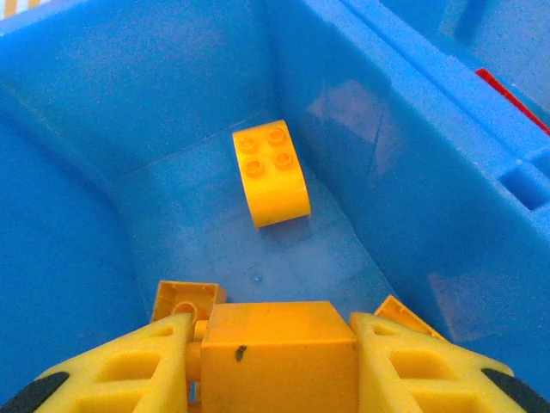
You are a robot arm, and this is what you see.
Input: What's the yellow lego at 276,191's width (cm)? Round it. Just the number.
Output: 3
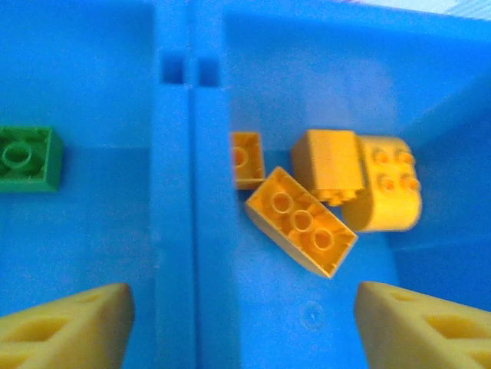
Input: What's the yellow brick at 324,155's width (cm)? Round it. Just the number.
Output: 4
